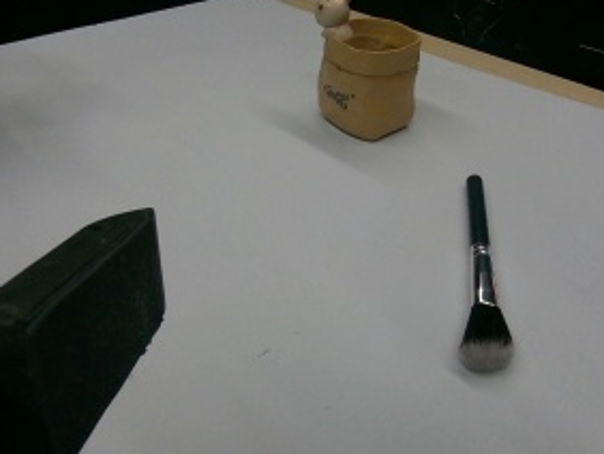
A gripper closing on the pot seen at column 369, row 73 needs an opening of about 77mm.
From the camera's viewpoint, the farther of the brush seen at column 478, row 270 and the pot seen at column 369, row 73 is the pot.
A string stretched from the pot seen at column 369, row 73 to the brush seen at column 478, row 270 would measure 167mm.
